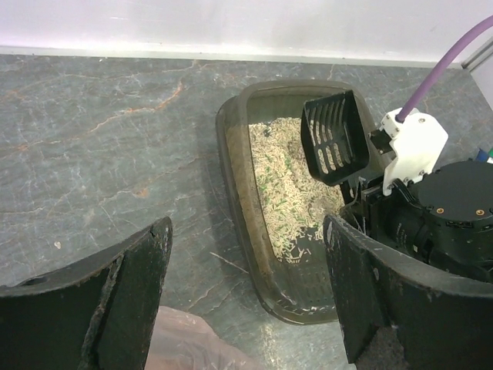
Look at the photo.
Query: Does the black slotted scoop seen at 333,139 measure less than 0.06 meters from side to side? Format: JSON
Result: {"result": false}
